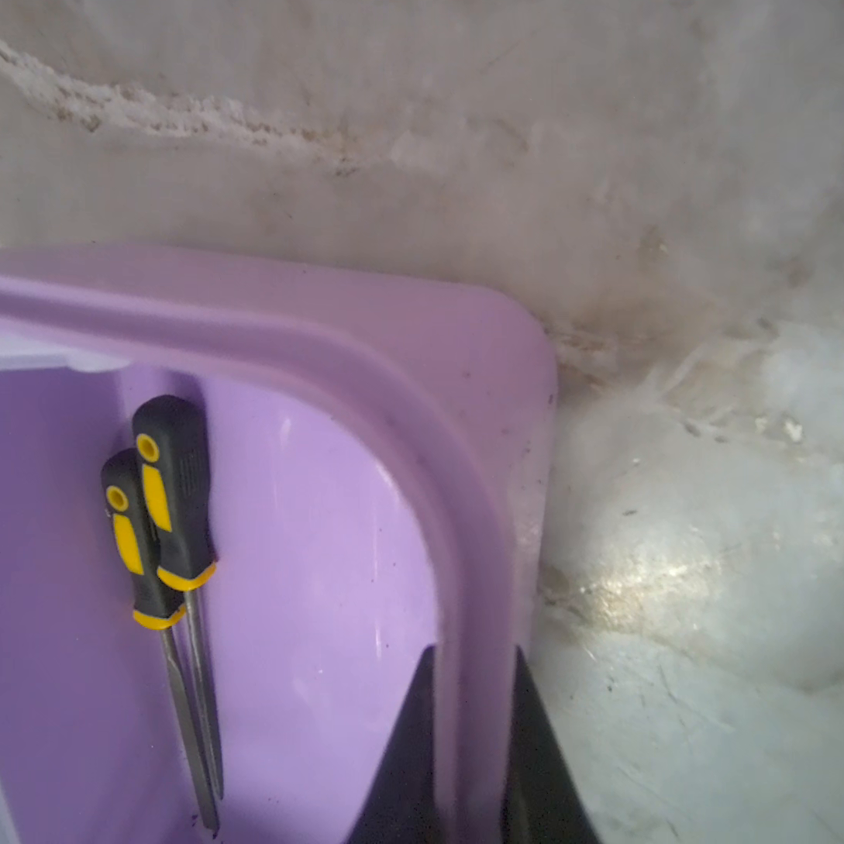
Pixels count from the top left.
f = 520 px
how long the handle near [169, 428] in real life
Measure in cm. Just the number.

6.2

